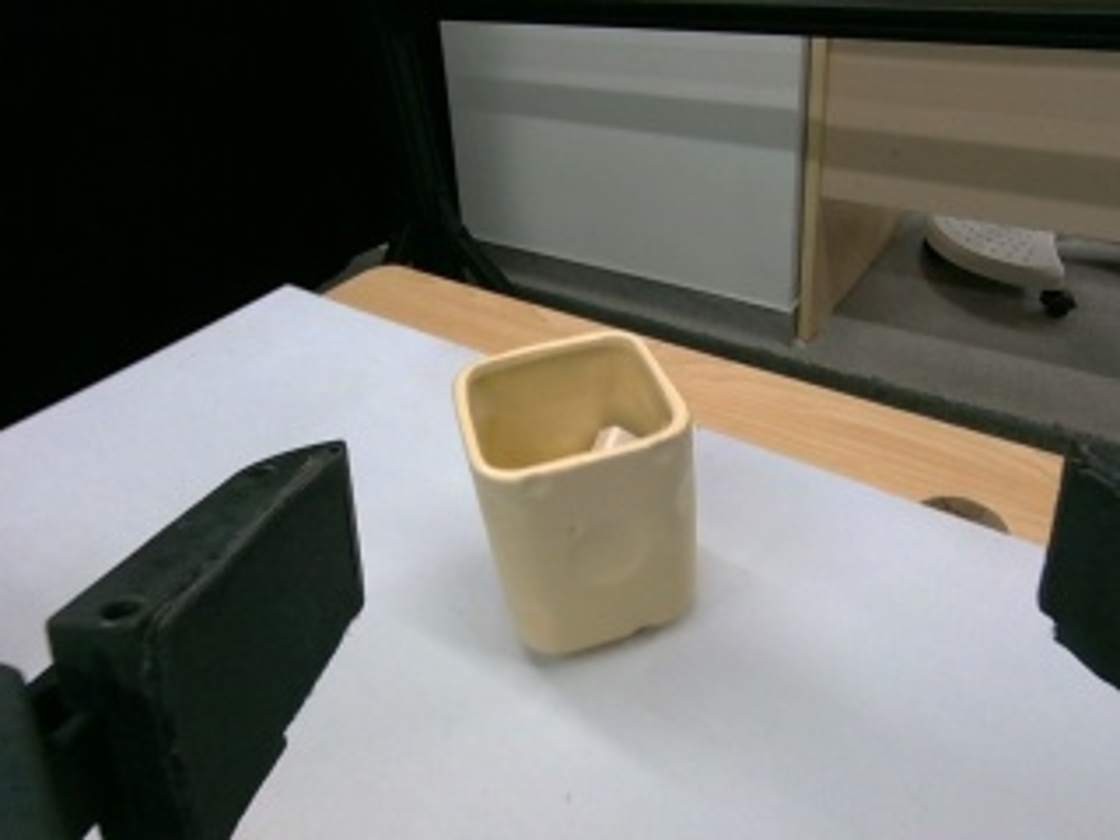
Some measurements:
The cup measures 0.077 meters across.
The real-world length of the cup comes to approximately 0.127 meters.
